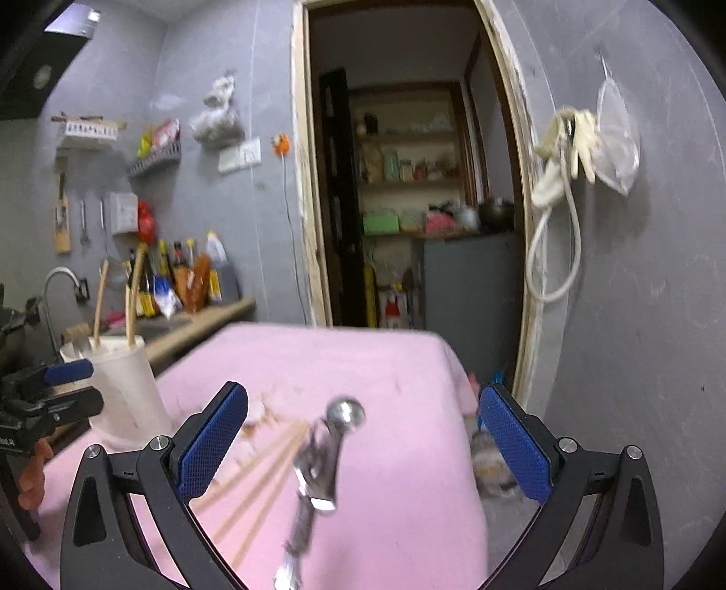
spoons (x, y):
(322,458)
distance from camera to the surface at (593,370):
0.560 metres.
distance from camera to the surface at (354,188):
1.584 metres.
